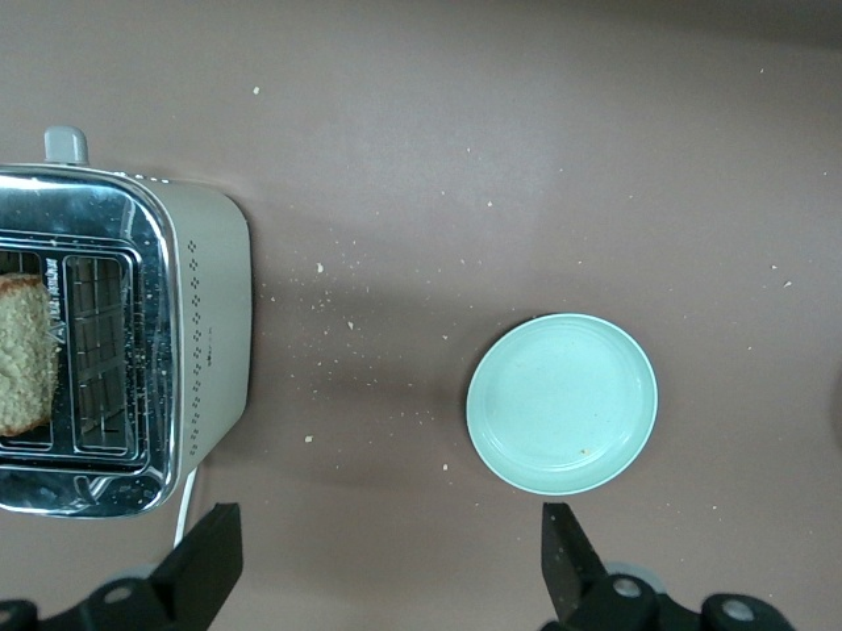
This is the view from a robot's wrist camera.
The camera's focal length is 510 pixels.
[request] lateral delta fingertips to the toaster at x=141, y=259
Measure in metres. Answer in JSON. Count left as positive.
[reply] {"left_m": 0.174}
[request] lateral delta fingertips to the mint-green plate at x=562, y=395
Measure in metres. Answer in JSON. Count left as positive.
[reply] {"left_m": -0.155}
[request] Looking down the gripper's axis, how far ahead of the tips is the mint-green plate (metres)? Answer in JSON.
[reply] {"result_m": 0.374}
[request] Operator here: in the gripper camera, should I jog up or down to aim at the toaster? Answer in JSON.
[reply] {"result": "up"}
